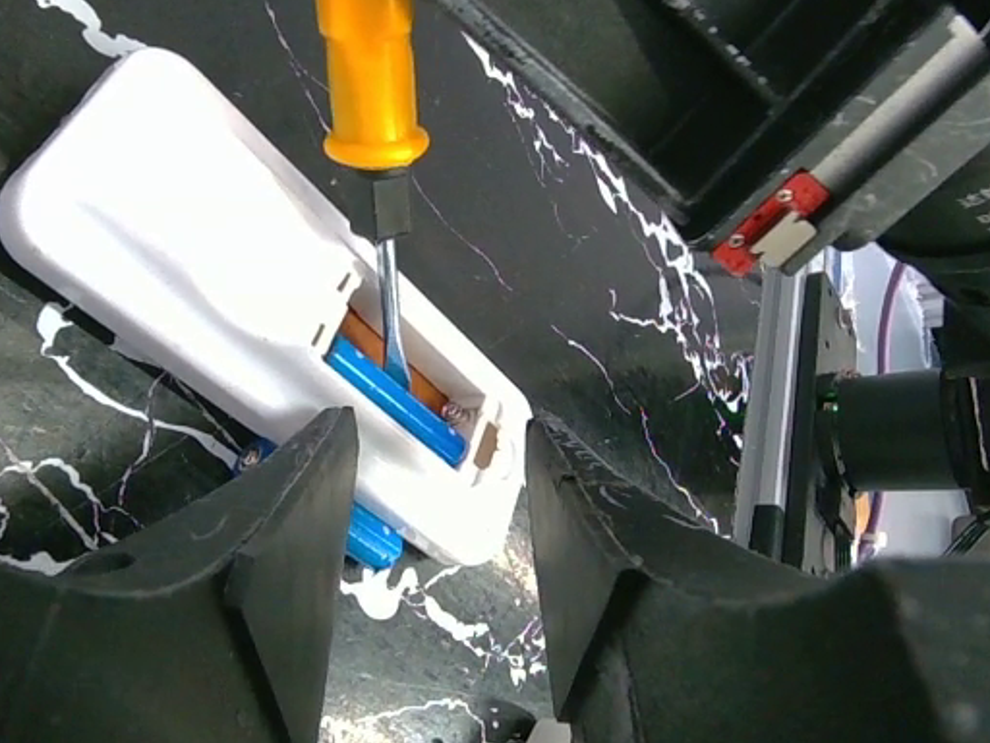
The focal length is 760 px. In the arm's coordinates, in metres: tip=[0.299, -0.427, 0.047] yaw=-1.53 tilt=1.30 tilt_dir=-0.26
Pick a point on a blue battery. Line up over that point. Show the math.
Blue battery: at (410, 413)
Going straight down, the gripper lands at: (392, 436)
Gap right in the image ≈ 0.004 m
Gap up in the image ≈ 0.005 m
Image right, in the arm's axes = (cos(yaw), sin(yaw)) = (cos(-1.53), sin(-1.53)) = (0.041, -0.999)
Image up, in the arm's axes = (-sin(yaw), cos(yaw)) = (0.999, 0.041)
Move = gap right × image right + gap up × image up = 0.004 × (0.041, -0.999) + 0.005 × (0.999, 0.041) = (0.005, -0.004) m
Goal = tip + move = (0.299, -0.427) + (0.005, -0.004) = (0.304, -0.431) m
Length of the move = √(0.005² + (-0.004)²) = 0.006 m
Lined up before the move (within 0.02 m)? 0.006 < 0.02, so yes
